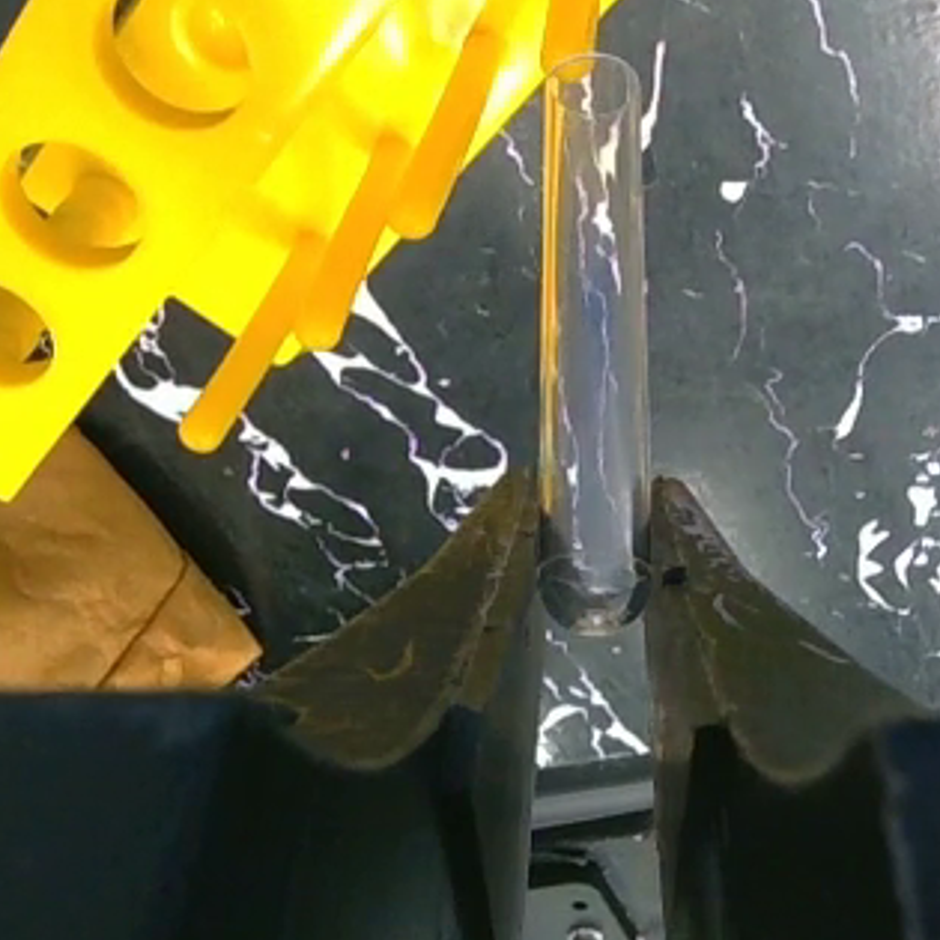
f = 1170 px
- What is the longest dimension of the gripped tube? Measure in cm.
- It measures roughly 7.4 centimetres.
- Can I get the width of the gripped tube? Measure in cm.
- About 1.2 centimetres.
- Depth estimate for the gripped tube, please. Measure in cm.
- Around 13.1 centimetres.
